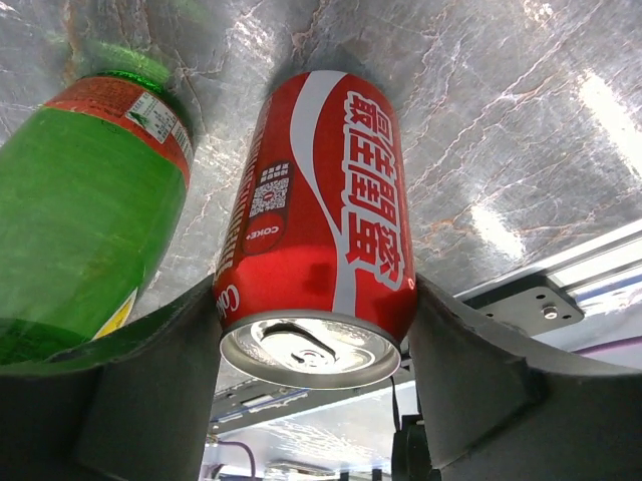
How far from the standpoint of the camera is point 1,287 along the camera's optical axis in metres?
0.110

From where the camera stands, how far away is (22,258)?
11.4cm

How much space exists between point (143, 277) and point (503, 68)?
16.5cm

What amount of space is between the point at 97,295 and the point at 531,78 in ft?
0.608

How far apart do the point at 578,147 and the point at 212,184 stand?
19.1 centimetres

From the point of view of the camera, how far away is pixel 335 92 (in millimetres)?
146

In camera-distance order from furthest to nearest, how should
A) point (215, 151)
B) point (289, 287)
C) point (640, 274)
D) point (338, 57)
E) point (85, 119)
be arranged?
point (640, 274), point (215, 151), point (338, 57), point (85, 119), point (289, 287)

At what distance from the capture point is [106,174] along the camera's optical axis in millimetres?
135

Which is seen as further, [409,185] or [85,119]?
[409,185]

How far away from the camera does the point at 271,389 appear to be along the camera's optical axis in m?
0.496

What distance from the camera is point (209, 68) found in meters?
0.170

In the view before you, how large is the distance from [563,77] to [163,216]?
173 mm

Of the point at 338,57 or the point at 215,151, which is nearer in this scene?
the point at 338,57

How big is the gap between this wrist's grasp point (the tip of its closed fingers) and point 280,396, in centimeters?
41.4

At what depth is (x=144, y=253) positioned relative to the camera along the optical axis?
0.465ft

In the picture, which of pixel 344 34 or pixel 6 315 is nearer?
pixel 6 315

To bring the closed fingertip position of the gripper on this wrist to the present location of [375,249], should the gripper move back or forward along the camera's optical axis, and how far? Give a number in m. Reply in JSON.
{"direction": "back", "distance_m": 0.039}

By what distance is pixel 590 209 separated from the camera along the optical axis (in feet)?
0.718

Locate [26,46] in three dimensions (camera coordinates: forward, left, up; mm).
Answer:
(167, 127, 84)

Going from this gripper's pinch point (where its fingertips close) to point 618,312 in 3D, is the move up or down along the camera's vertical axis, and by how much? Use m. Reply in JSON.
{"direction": "down", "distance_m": 0.037}

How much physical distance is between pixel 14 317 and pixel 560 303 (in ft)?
1.020

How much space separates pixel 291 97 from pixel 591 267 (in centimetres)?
23.3

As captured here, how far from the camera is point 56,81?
0.589 ft

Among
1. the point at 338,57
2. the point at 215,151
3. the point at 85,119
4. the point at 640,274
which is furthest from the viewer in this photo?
the point at 640,274

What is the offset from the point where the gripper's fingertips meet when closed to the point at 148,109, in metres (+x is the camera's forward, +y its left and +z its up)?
(0.010, 0.069, 0.071)

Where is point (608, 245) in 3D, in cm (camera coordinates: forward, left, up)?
(24.0, -17.8, -0.2)

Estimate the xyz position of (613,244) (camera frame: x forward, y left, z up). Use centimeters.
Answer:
(23.9, -18.0, -0.1)
